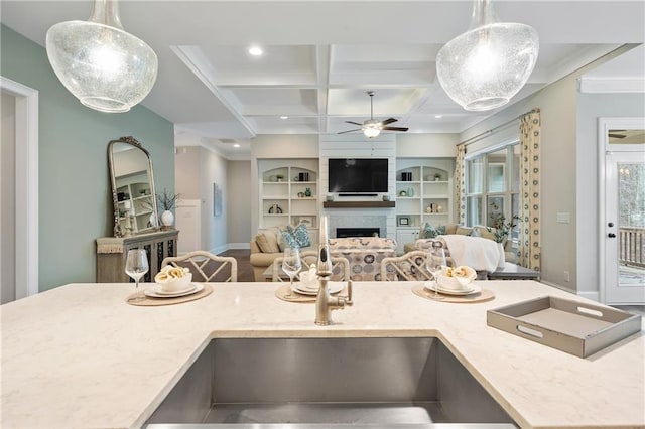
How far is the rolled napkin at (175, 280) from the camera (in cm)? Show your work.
Opposite edges: (154, 278), (192, 278)
Real size ≈ 15.5 cm
Size in pixels = 192 - 154 = 38 px
Focal length ≈ 320 px
Depth = focal length * real size / size in pixels = 320 * 15.5 / 38 = 130.5 cm
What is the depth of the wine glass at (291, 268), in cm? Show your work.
Opposite edges: (290, 247), (290, 295)
Real size ≈ 19.7 cm
Size in pixels = 295 - 247 = 48 px
Depth = focal length * real size / size in pixels = 320 * 19.7 / 48 = 131.3 cm
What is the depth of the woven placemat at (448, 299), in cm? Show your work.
Opposite edges: (412, 291), (495, 297)
Real size ≈ 33.1 cm
Size in pixels = sqrt((495 - 412)^2 + (297 - 291)^2) = 83 px
Depth = focal length * real size / size in pixels = 320 * 33.1 / 83 = 127.6 cm
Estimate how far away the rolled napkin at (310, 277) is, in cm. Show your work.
Opposite edges: (313, 263), (313, 288)
Real size ≈ 10.5 cm
Size in pixels = 288 - 263 = 25 px
Depth = focal length * real size / size in pixels = 320 * 10.5 / 25 = 134.4 cm
